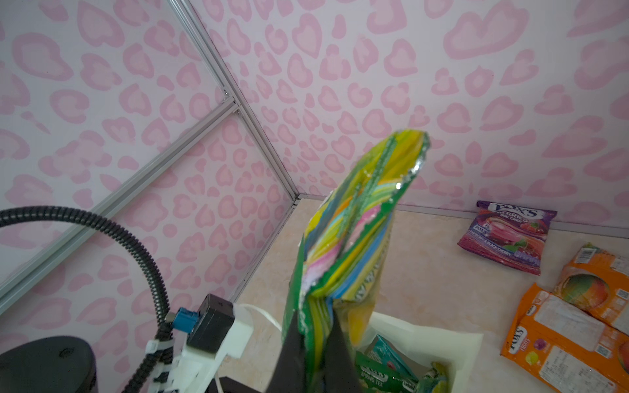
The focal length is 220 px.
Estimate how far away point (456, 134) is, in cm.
45.7
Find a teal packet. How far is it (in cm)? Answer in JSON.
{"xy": [387, 352], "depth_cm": 37.1}
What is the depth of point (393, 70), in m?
0.434
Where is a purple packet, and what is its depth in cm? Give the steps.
Position in the image: (507, 234)
Opposite edges: (498, 262), (513, 205)
Size in pixels = √((513 - 498)² + (262 - 205)²) = 59 px
True size ≈ 12.9 cm
Distance = focal length × true size / size in pixels = 220 × 12.9 / 59 = 48.1 cm
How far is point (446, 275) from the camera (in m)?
0.476
